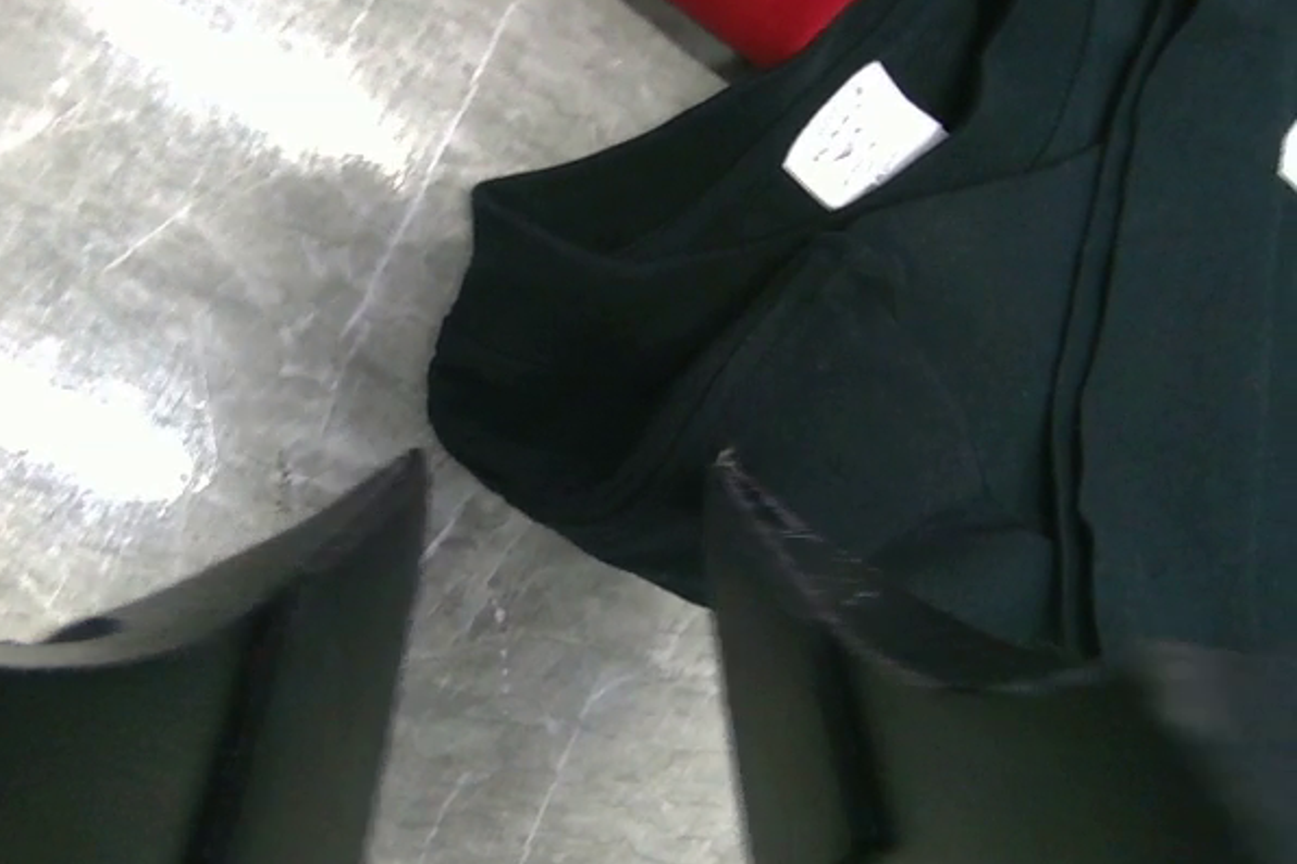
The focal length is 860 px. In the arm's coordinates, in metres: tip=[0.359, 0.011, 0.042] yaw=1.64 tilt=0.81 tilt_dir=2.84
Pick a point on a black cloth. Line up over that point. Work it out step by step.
Black cloth: at (1023, 349)
Going straight down, the gripper lands at: (546, 464)
Gap right in the image ≈ 0.120 m
Gap up in the image ≈ 0.017 m
Image right, in the arm's axes = (cos(yaw), sin(yaw)) = (cos(1.64), sin(1.64)) = (-0.069, 0.998)
Image up, in the arm's axes = (-sin(yaw), cos(yaw)) = (-0.998, -0.069)
Move = gap right × image right + gap up × image up = 0.120 × (-0.069, 0.998) + 0.017 × (-0.998, -0.069) = (-0.025, 0.119) m
Goal = tip + move = (0.359, 0.011) + (-0.025, 0.119) = (0.334, 0.130) m
Distance to move = √((-0.025)² + 0.119²) = 0.122 m
Lined up before the move (within 0.02 m)? 0.122 ≥ 0.02, so no
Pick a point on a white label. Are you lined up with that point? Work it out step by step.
White label: at (869, 131)
Going straight down, the gripper lands at: (546, 464)
Gap right in the image ≈ 0.078 m
Gap up in the image ≈ 0.066 m
Image right, in the arm's axes = (cos(yaw), sin(yaw)) = (cos(1.64), sin(1.64)) = (-0.069, 0.998)
Image up, in the arm's axes = (-sin(yaw), cos(yaw)) = (-0.998, -0.069)
Move = gap right × image right + gap up × image up = 0.078 × (-0.069, 0.998) + 0.066 × (-0.998, -0.069) = (-0.071, 0.073) m
Goal = tip + move = (0.359, 0.011) + (-0.071, 0.073) = (0.288, 0.084) m
Distance to move = √((-0.071)² + 0.073²) = 0.102 m
Lined up (within 0.02 m)? 0.102 ≥ 0.02, so no
